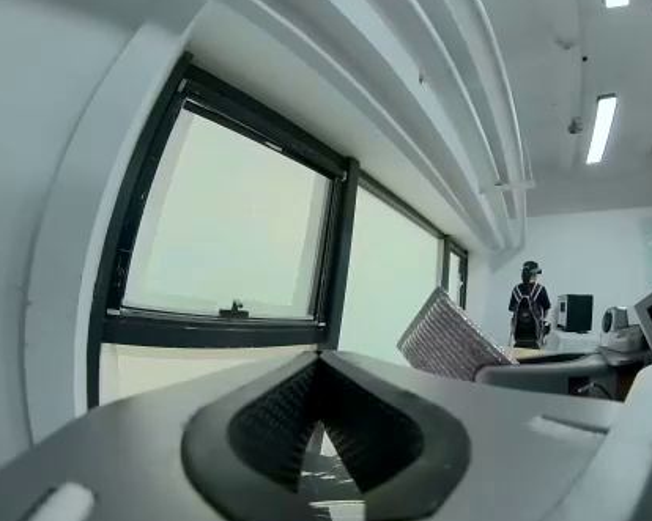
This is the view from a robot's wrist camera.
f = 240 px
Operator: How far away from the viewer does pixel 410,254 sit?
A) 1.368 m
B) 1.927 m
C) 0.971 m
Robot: B) 1.927 m
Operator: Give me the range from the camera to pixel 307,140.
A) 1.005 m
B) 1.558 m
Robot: A) 1.005 m
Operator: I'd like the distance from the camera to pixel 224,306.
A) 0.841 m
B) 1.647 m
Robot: A) 0.841 m
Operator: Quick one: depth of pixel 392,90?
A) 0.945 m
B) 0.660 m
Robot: A) 0.945 m
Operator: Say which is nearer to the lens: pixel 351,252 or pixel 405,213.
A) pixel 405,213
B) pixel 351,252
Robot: B) pixel 351,252
